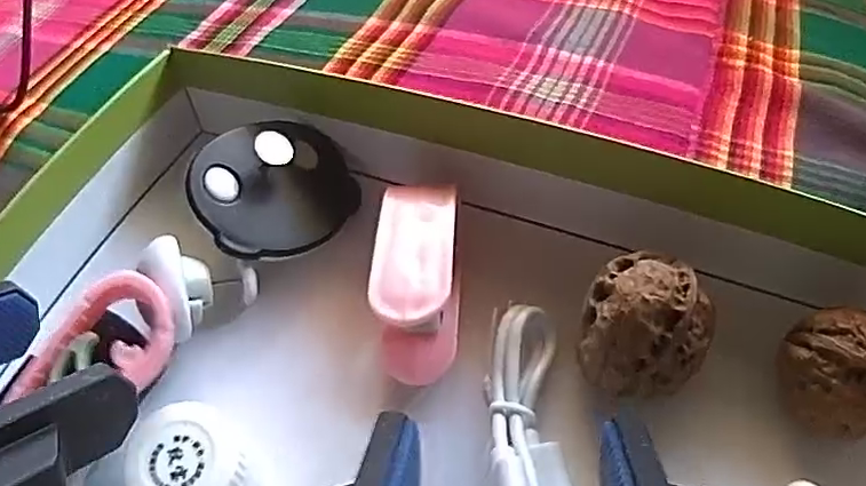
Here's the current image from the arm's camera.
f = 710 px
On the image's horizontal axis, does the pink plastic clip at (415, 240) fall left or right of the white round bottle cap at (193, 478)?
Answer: right
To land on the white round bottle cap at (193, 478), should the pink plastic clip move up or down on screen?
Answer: down
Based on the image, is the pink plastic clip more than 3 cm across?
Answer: nope
